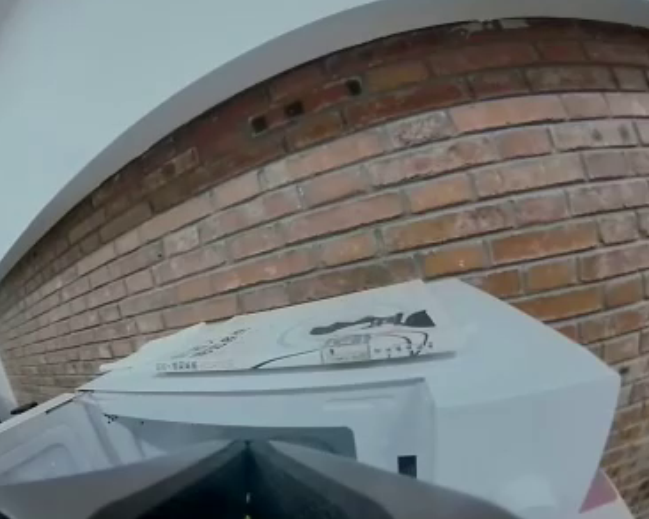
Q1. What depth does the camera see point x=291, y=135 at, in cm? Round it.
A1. 51 centimetres

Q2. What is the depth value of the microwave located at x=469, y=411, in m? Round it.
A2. 0.10 metres

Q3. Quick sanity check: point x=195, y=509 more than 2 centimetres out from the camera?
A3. yep

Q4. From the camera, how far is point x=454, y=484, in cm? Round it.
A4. 11 centimetres

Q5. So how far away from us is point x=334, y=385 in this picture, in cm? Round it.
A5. 14 centimetres

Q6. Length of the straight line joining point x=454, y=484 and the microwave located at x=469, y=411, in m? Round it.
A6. 0.04 metres

